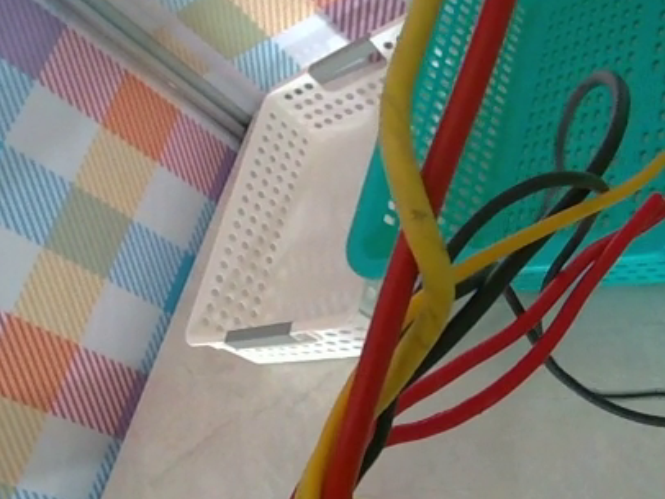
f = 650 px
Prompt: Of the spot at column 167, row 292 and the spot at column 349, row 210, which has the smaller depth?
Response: The spot at column 349, row 210

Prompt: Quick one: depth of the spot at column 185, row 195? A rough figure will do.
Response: 883 mm

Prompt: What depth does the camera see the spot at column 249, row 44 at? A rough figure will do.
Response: 797 mm

